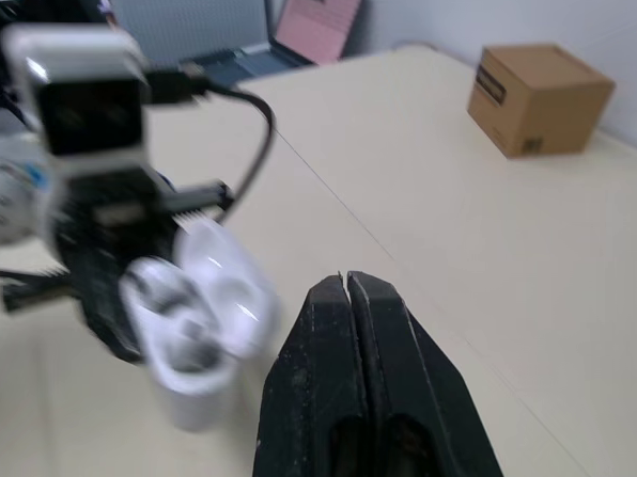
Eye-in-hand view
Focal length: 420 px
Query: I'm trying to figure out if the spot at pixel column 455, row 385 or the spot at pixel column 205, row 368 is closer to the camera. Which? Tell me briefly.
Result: The spot at pixel column 455, row 385 is closer.
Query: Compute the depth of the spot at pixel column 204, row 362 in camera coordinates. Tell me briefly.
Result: Close to 11.1 cm.
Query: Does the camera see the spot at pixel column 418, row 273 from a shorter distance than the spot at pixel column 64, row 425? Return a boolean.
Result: false
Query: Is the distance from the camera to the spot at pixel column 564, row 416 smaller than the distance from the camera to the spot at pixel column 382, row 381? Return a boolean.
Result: false
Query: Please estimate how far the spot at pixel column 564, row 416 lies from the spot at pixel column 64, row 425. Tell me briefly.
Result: Approximately 35.2 cm.
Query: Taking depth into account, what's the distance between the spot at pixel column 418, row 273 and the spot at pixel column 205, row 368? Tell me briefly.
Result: 30.4 cm
